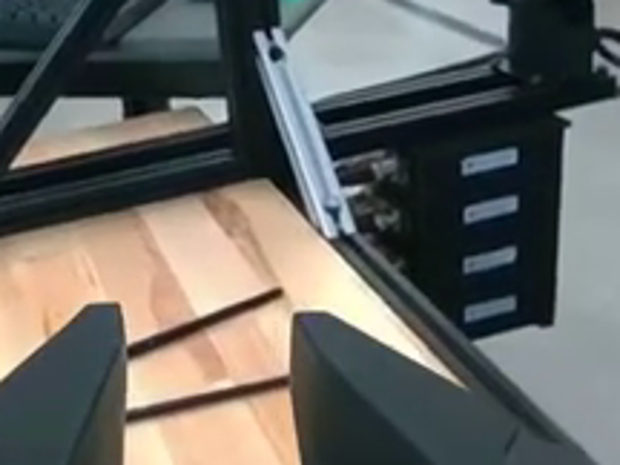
depth offset point [443, 291] relative to point [121, 403] = 67.0 cm
point [130, 173] depth estimate = 66.3 cm
point [305, 363] distance to camera = 10.2 cm
camera-to-point [360, 47] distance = 338.2 cm
less depth (point [549, 133] vs point [334, 67]) = Point [549, 133]
distance from point [305, 363] to point [121, 403] = 2.0 cm
Euclidean point [334, 67]–point [360, 47] = 21.9 cm
